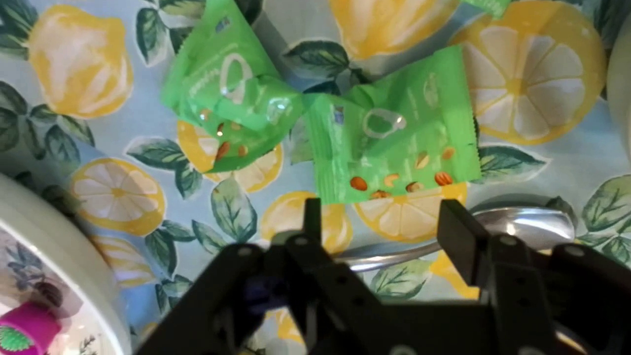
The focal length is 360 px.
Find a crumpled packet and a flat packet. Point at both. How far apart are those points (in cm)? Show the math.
Crumpled packet: at (237, 98), depth ~ 19.1 cm
Flat packet: at (394, 133), depth ~ 19.7 cm
Difference in the image plane ~ 8.6 cm
Depth difference = 19.7 - 19.1 = 0.6 cm
Distance = sqrt(difference in the image plane**2 + depth difference**2) = sqrt(8.6**2 + 0.6**2) = 8.6 cm
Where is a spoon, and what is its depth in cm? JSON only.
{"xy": [527, 226], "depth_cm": 22.2}
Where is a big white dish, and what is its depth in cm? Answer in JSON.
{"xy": [68, 251], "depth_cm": 25.2}
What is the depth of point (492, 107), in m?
0.203
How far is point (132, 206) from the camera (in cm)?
29.5
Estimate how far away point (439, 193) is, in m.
0.237
